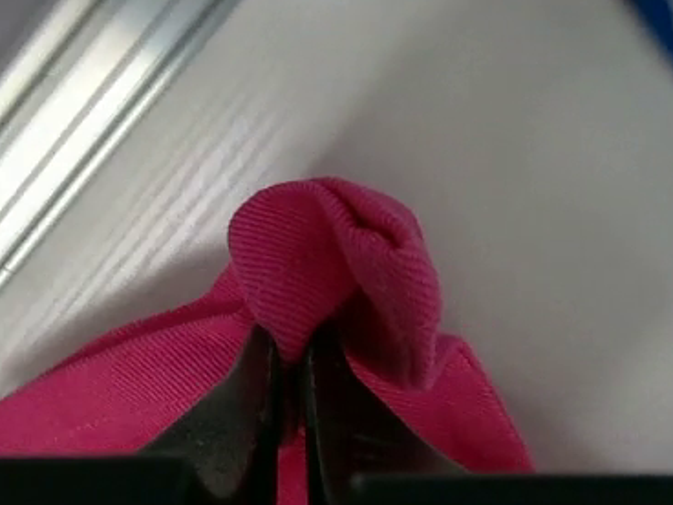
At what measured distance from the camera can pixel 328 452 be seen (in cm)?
8.0

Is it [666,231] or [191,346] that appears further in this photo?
[666,231]

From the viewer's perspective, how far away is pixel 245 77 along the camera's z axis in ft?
0.773

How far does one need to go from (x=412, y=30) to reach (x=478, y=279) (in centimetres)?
8.6

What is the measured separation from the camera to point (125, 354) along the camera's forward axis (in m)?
0.207

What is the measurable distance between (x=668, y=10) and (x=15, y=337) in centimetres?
23.6

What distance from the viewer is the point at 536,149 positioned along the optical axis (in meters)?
0.243

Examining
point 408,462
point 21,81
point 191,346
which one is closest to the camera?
point 408,462

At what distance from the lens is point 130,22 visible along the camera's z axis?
0.232 meters

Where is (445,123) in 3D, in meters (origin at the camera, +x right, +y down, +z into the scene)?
(0.036, -0.043, 0.240)

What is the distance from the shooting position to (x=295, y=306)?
0.135m

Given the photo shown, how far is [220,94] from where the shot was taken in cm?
23.6

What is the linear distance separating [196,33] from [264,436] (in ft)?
0.583

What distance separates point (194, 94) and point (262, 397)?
0.160m

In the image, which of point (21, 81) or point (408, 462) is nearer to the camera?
point (408, 462)

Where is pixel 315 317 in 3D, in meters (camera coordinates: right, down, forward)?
(-0.004, 0.012, 0.136)

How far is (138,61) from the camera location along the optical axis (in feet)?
0.766

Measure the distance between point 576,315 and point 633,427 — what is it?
1.81 inches

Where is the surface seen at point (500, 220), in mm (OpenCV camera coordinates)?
(55, -11, 246)

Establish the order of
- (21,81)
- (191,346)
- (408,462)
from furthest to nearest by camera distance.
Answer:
1. (21,81)
2. (191,346)
3. (408,462)

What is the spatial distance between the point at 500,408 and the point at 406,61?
119 mm

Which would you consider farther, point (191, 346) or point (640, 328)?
point (640, 328)

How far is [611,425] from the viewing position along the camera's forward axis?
0.845 feet
